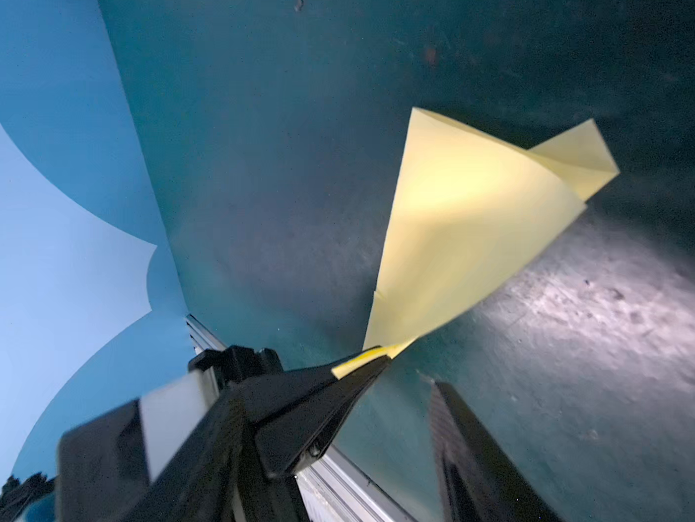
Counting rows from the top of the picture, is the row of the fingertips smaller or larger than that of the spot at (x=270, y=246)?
Larger.
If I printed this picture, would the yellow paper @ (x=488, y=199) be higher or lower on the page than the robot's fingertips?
Higher.
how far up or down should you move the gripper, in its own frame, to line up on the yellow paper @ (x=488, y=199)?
Up 32 mm.
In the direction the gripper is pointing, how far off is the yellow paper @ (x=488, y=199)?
60 mm.
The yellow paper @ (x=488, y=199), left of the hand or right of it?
Right!
